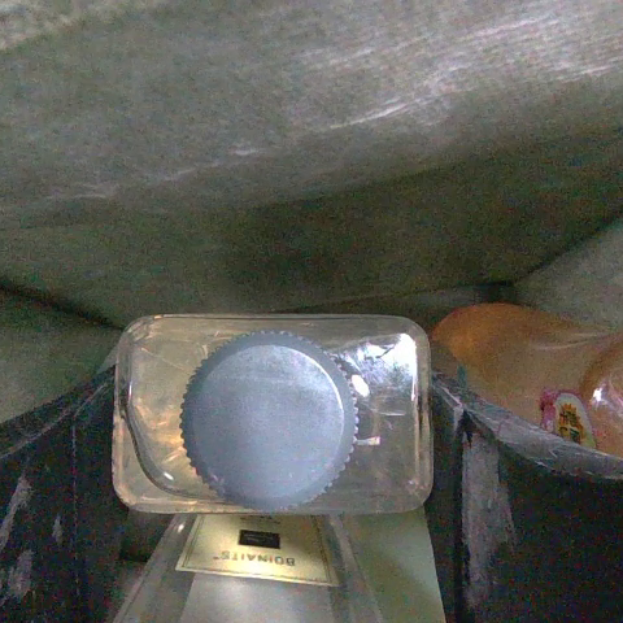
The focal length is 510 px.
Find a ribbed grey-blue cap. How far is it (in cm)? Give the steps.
Position in the image: (269, 415)
Endpoints: (207, 482), (331, 358)
Apparent span = √((331 - 207)² + (482 - 358)²) = 175 px
Physical span ≈ 3.4 cm
Distance from the camera = focal length × physical span / apparent span = 510 × 3.4 / 175 = 9.9 cm
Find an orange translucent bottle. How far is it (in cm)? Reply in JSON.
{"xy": [600, 388], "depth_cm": 12.1}
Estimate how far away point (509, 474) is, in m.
0.082
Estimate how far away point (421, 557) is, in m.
0.171
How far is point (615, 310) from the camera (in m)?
0.190
